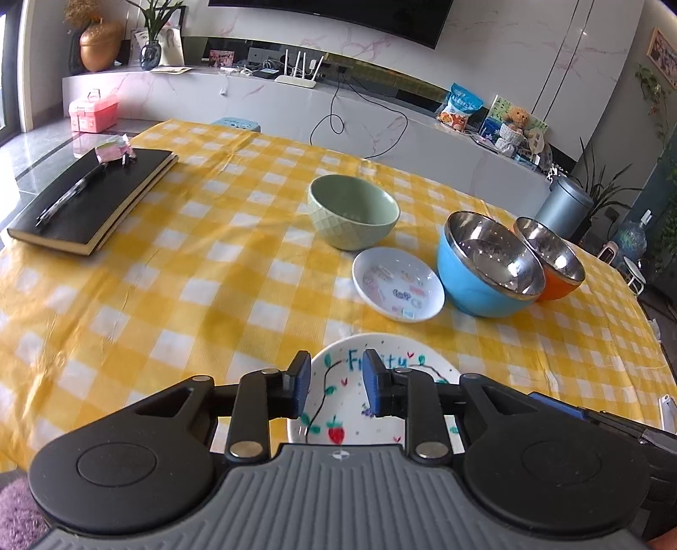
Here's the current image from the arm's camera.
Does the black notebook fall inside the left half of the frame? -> Yes
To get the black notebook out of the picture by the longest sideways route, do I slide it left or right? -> Right
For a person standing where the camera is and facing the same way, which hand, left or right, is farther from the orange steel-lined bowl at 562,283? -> Left
